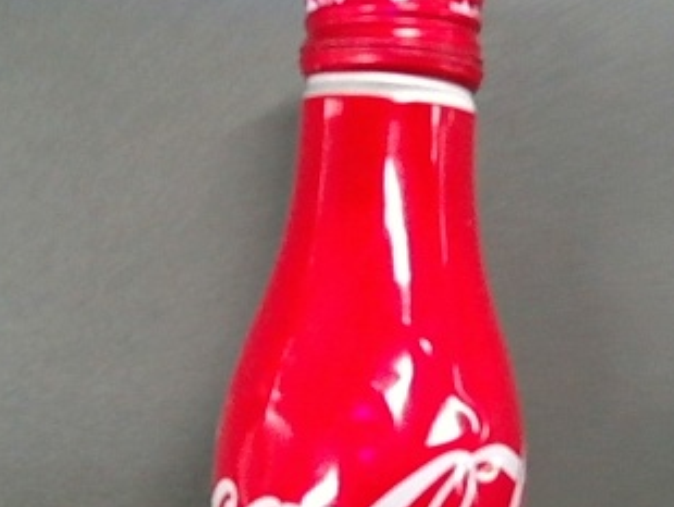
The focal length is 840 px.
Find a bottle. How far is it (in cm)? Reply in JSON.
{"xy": [366, 503], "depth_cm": 11.7}
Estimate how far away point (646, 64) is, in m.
0.186
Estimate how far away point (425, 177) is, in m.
0.123
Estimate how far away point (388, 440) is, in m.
0.117
